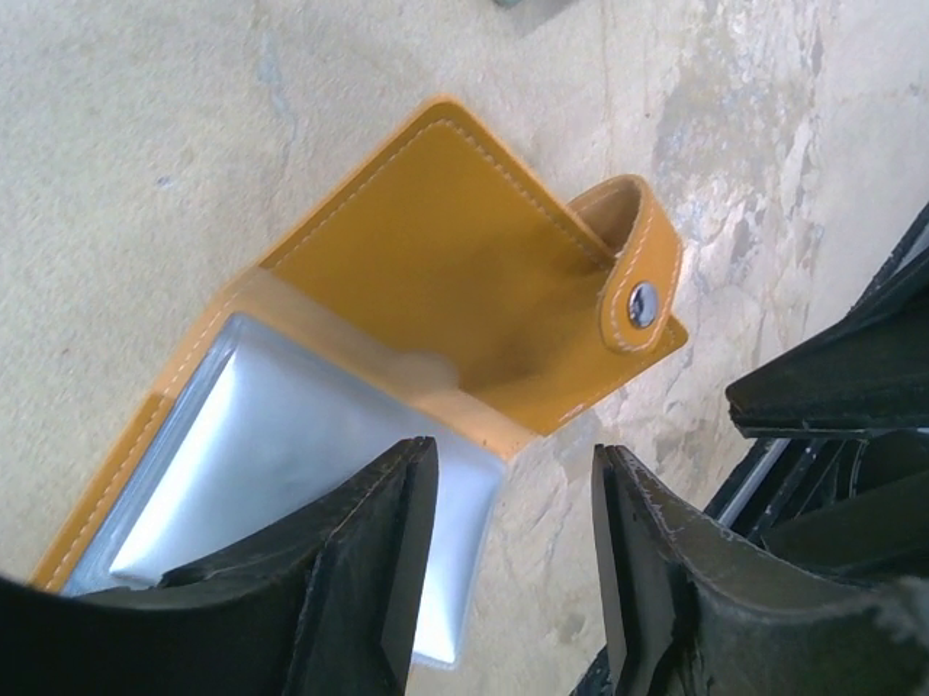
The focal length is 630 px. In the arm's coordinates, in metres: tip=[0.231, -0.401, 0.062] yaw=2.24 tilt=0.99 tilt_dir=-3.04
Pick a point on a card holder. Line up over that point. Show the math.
Card holder: at (462, 300)
Going straight down, the gripper lands at: (424, 427)
Offset right in the picture: about -0.005 m, ignoring height (the point only appears right of the landing spot because of the viewpoint)
Offset up in the picture: about 0.036 m
Picture right, in the arm's axes = (cos(yaw), sin(yaw)) = (cos(2.24), sin(2.24)) = (-0.620, 0.784)
Picture up, in the arm's axes = (-sin(yaw), cos(yaw)) = (-0.784, -0.620)
Move = offset right * picture right + offset up * picture up = -0.005 * (-0.620, 0.784) + 0.036 * (-0.784, -0.620) = (-0.025, -0.026) m
Goal = tip + move = (0.231, -0.401) + (-0.025, -0.026) = (0.206, -0.427) m
Length of the move = sqrt((-0.025)^2 + (-0.026)^2) = 0.036 m
Lined up to begin with (within 0.02 m)? 0.036 >= 0.02, so no
